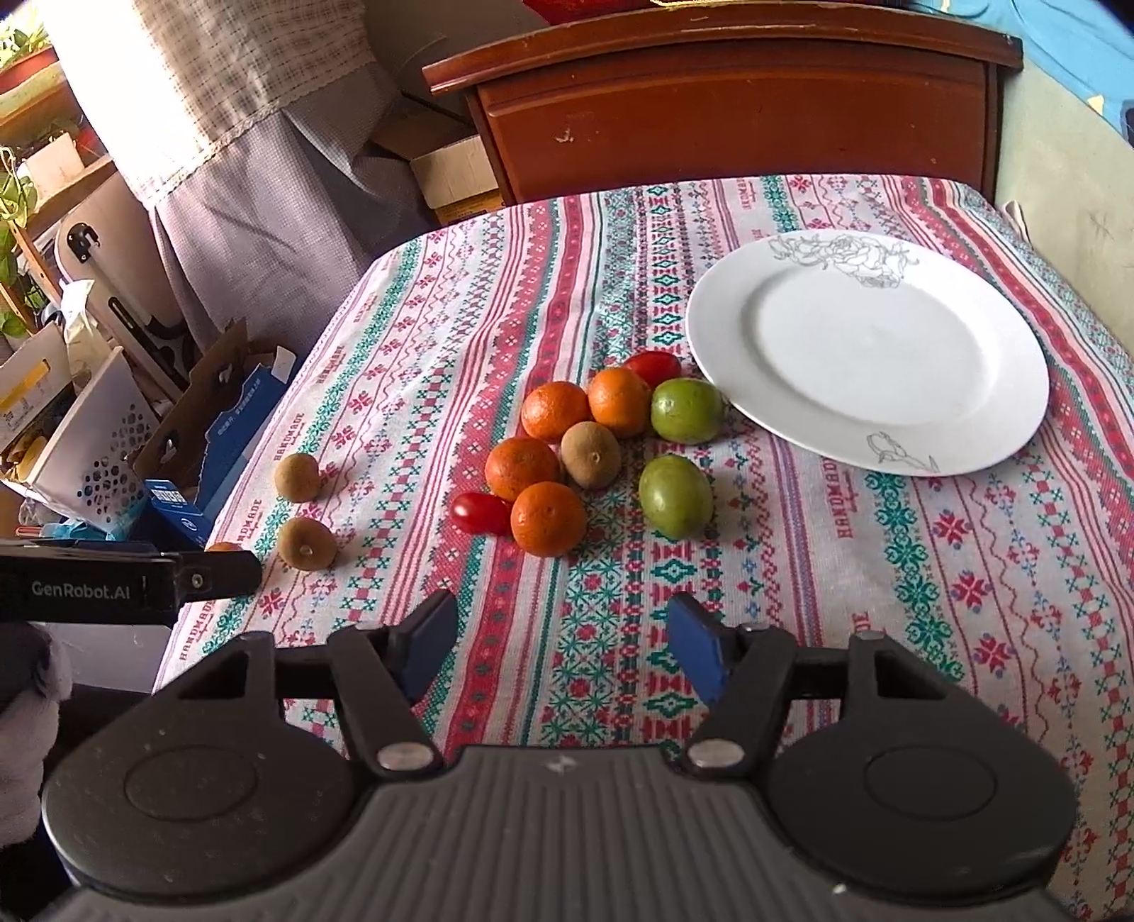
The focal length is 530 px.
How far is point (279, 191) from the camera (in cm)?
47.5
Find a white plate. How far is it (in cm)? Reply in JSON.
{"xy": [872, 347], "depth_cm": 23.4}
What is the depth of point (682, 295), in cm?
30.2
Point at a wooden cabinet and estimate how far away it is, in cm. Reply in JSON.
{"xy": [737, 106], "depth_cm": 31.9}
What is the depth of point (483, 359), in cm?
31.4
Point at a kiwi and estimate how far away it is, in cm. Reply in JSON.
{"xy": [591, 454], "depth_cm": 22.0}
